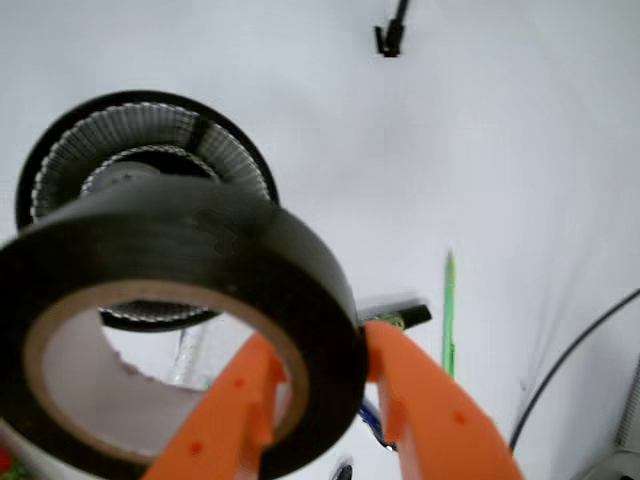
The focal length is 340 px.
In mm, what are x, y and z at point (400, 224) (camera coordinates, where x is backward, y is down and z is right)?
(-308, -20, 63)

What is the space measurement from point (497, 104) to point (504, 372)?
292mm

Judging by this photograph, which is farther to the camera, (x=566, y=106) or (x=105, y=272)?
(x=566, y=106)

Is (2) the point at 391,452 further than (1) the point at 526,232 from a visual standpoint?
No

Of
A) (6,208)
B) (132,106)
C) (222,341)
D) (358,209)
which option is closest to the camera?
(132,106)

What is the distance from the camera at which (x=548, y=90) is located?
0.39m

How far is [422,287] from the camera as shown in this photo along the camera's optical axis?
324 mm

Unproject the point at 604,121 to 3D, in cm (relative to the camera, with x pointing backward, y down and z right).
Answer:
(-44.1, -16.2, 35.5)

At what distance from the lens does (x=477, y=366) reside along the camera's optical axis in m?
0.36

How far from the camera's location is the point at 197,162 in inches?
8.67

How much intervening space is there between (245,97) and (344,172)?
9.3cm

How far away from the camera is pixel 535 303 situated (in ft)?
1.31

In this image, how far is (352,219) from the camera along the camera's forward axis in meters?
0.29

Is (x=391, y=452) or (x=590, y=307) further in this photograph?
(x=590, y=307)

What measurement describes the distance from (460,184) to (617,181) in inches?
11.32

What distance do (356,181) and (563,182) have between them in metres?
0.28

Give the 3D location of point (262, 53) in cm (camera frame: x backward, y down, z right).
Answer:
(-24.7, -13.9, -5.0)

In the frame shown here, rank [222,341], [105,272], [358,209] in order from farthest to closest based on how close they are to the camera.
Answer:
[358,209]
[222,341]
[105,272]

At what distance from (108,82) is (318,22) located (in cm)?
15.8

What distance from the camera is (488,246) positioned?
35.9 cm

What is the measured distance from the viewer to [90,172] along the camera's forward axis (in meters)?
0.19

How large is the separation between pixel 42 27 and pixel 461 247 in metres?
0.36

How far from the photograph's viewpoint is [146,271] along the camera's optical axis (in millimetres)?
65
